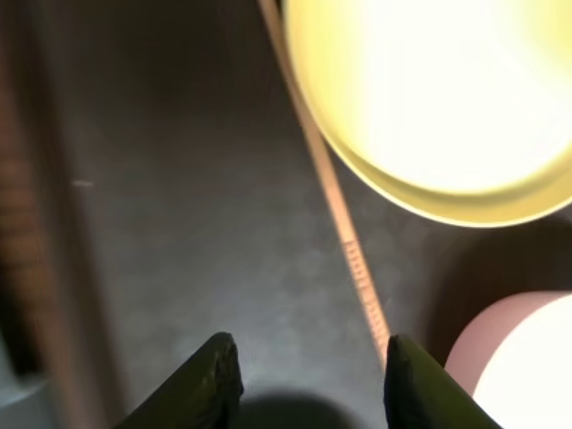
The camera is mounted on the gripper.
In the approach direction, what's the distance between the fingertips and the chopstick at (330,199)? 4.7in
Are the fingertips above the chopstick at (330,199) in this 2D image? no
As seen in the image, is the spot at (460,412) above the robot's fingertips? no
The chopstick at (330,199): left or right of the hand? right
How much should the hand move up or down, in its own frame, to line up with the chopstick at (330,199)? down: 0.8in
